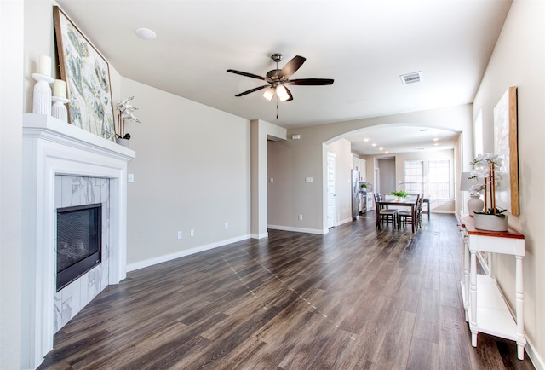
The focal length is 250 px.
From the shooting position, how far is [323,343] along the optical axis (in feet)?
6.39

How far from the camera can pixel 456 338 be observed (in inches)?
78.6

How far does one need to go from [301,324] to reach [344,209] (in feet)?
21.2

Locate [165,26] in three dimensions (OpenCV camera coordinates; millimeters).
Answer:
(-1042, -1540, 2453)

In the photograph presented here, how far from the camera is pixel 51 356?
5.88 feet

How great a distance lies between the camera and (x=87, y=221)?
2.69 m

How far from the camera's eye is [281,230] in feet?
22.6

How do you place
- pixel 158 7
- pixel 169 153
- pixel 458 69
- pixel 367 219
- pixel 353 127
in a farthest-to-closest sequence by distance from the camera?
pixel 367 219 → pixel 353 127 → pixel 169 153 → pixel 458 69 → pixel 158 7

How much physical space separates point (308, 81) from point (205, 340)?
8.94 feet

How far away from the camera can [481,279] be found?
108 inches

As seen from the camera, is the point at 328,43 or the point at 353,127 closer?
the point at 328,43

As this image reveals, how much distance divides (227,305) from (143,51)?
2965 mm

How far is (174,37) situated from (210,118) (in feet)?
7.55

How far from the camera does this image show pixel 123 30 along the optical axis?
251 centimetres

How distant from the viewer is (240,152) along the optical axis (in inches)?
221

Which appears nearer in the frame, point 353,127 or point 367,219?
point 353,127

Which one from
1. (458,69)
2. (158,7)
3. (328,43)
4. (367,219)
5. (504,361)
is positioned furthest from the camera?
(367,219)

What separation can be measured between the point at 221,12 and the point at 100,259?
2.90 metres

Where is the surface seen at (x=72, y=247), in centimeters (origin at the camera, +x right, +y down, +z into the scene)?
(-192, 60, 242)

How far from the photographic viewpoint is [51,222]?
6.16ft

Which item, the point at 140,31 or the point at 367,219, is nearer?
the point at 140,31

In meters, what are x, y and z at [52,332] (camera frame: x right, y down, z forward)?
(-1.64, 1.09, 1.88)

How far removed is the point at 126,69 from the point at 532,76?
4.11m
